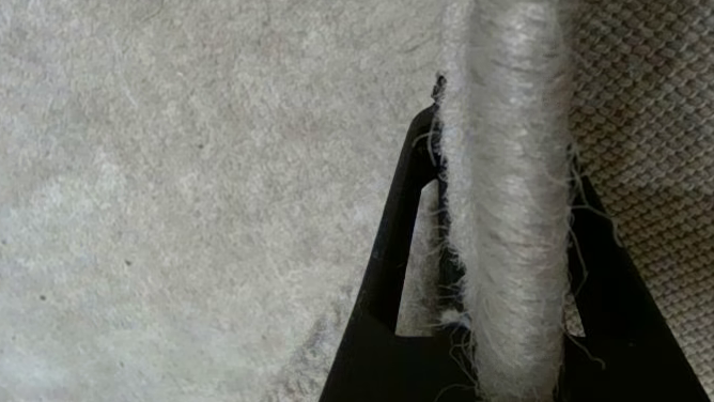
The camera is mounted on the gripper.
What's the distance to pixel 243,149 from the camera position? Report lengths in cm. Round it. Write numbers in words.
thirty-one centimetres
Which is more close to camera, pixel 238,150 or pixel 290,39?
pixel 290,39
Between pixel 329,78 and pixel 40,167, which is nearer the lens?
pixel 329,78
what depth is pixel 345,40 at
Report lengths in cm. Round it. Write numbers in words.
twenty-six centimetres
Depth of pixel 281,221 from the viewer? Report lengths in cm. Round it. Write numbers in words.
thirty-three centimetres
